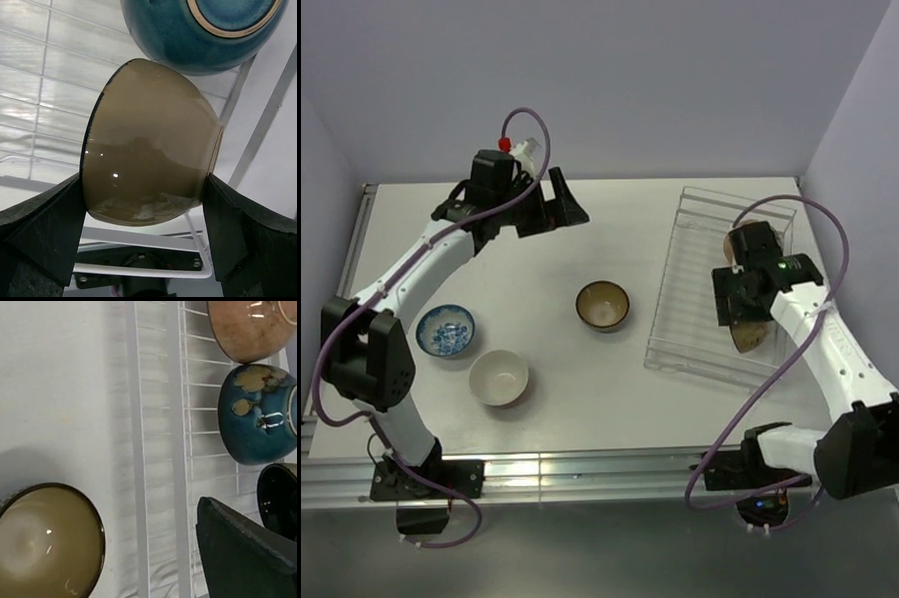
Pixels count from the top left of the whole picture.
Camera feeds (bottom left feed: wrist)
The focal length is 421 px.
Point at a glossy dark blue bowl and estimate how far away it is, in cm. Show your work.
Position in the image: (263, 414)
Endpoints: (265, 364), (265, 463)
Apparent size = 463 - 364 = 99 px
Actual size ≈ 11.2 cm
Depth = focal length · actual size / apparent size = 421 · 11.2 / 99 = 47.6 cm
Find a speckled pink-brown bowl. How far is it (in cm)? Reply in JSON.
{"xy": [245, 306], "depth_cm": 44.2}
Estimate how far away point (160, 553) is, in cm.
48.7
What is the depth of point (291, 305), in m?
0.454
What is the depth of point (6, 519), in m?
0.357
